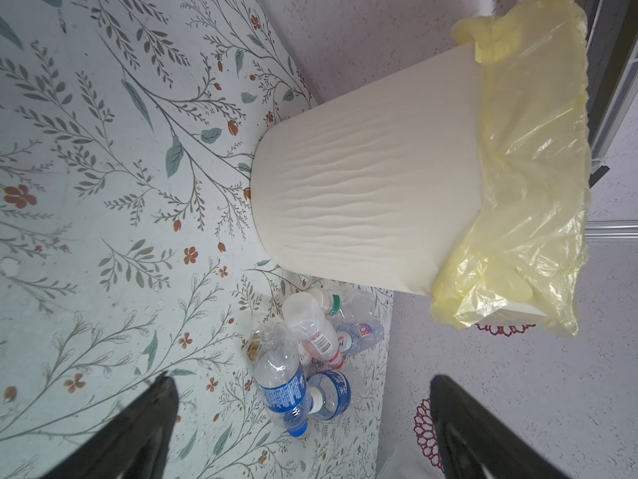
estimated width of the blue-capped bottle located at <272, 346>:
5.3 cm
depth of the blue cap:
36.8 cm
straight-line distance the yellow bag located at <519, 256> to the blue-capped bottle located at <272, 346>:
25.2 cm
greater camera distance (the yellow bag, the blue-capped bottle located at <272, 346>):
the blue-capped bottle
